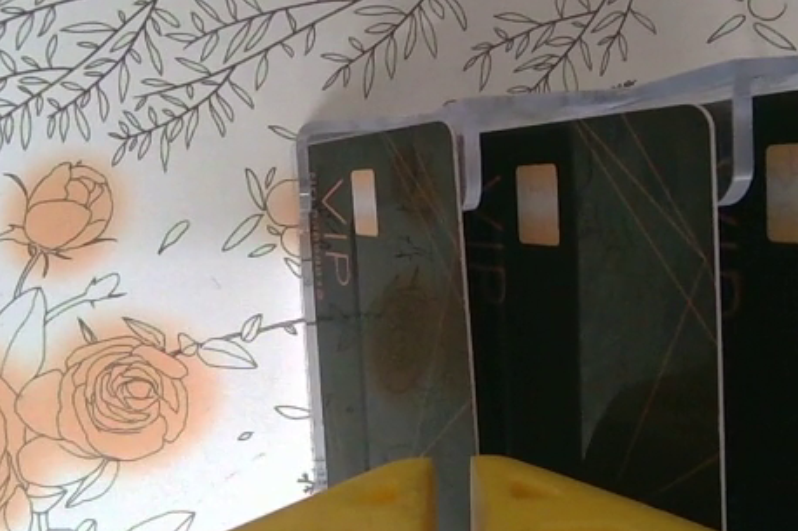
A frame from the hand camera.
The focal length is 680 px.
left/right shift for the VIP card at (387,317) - left 1.1 cm
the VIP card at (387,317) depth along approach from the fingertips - 3.2 cm
